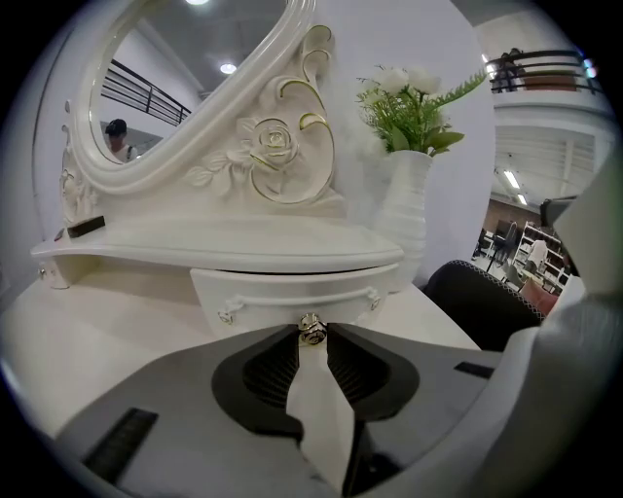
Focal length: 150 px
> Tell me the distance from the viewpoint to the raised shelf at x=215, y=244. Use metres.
It's about 0.100m away.
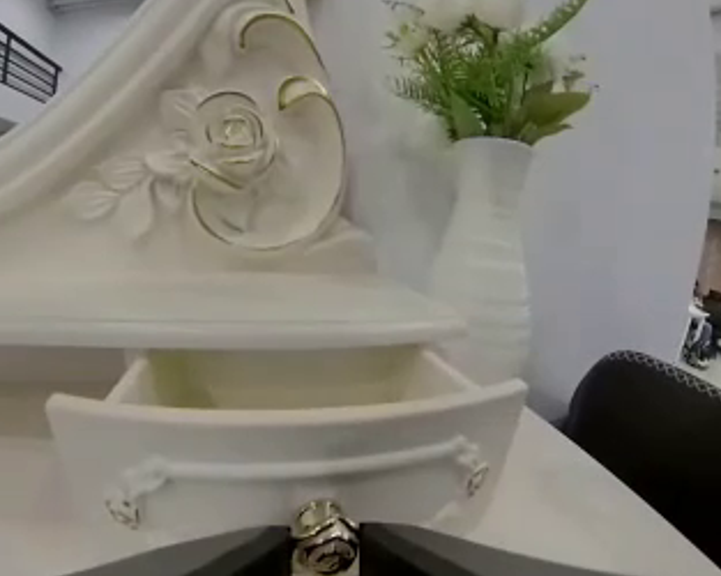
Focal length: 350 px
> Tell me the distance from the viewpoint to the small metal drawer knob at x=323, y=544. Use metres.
It's about 0.086m away.
